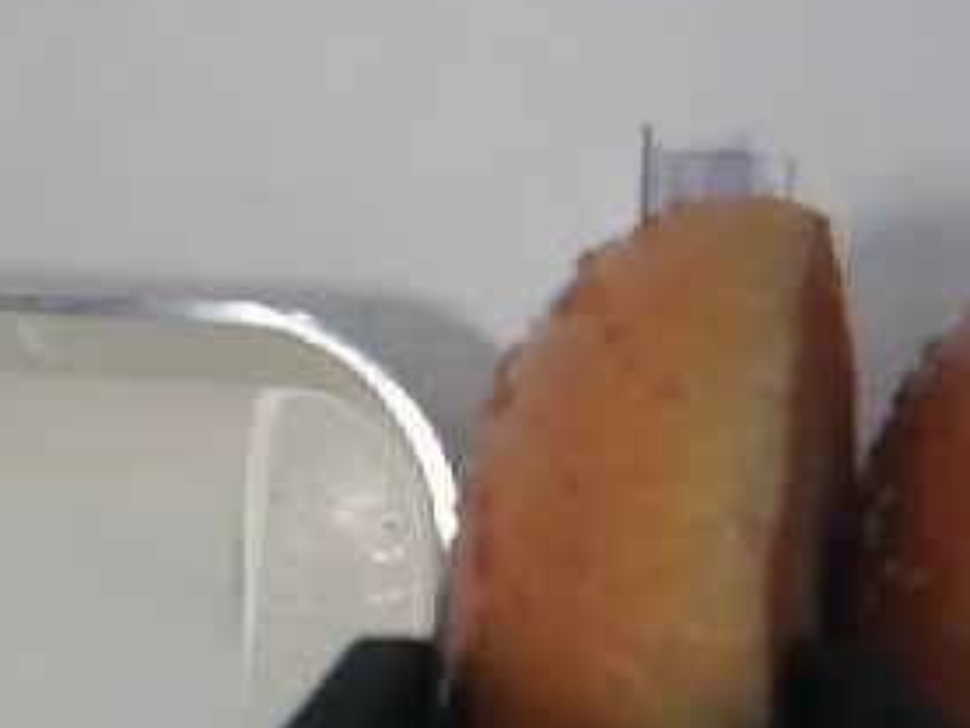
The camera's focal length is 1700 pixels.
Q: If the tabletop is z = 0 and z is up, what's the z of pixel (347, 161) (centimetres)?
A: 0.0 centimeters
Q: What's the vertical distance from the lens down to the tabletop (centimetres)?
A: 21.8 centimeters
